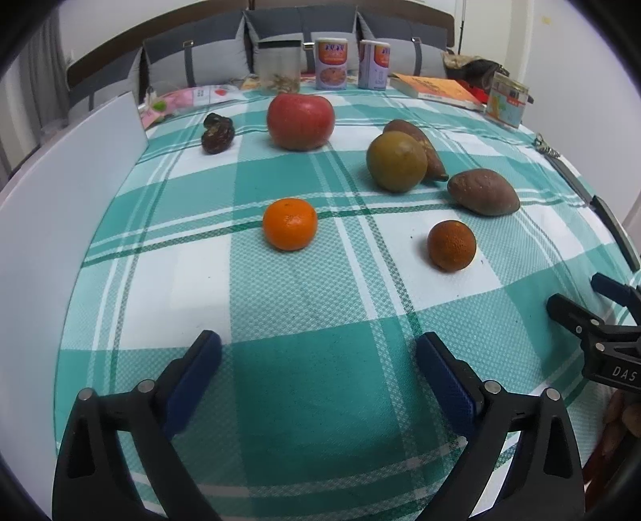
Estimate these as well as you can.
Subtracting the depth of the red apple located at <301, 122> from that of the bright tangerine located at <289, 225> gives -6.1 cm.
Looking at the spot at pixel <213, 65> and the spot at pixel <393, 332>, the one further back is the spot at pixel <213, 65>.
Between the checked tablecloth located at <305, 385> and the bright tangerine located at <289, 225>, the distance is 8.3 cm.
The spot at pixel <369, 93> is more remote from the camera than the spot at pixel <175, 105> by 5.8 cm.
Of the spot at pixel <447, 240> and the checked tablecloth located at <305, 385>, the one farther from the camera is the spot at pixel <447, 240>.
